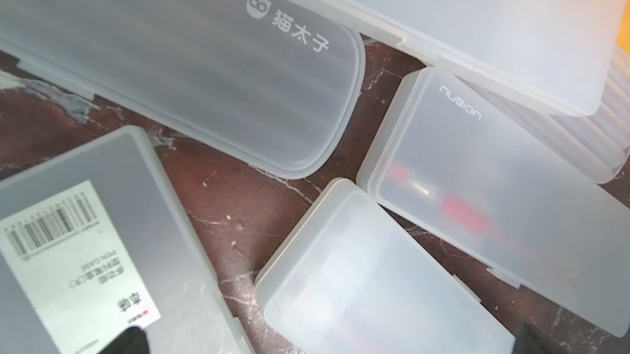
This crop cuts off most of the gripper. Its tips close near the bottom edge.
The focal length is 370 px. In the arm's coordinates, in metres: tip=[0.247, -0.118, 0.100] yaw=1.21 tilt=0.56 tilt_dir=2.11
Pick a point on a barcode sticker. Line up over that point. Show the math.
Barcode sticker: at (61, 246)
Where the gripper would land: (263, 235)
Offset right in the image ≈ -0.075 m
Offset up in the image ≈ 0.012 m (as if seen from straight overhead; perspective puts the point's pixel below the landing spot)
Image right, in the arm's axes = (cos(yaw), sin(yaw)) = (cos(1.21), sin(1.21)) = (0.353, 0.936)
Image up, in the arm's axes = (-sin(yaw), cos(yaw)) = (-0.936, 0.353)
Move = offset right × image right + offset up × image up = -0.075 × (0.353, 0.936) + 0.012 × (-0.936, 0.353) = (-0.038, -0.066) m
Target = tip + move = (0.247, -0.118) + (-0.038, -0.066) = (0.209, -0.184) m
Length of the move = √((-0.038)² + (-0.066)²) = 0.076 m
Lined up before the move (within 0.02 m)? 0.076 ≥ 0.02, so no
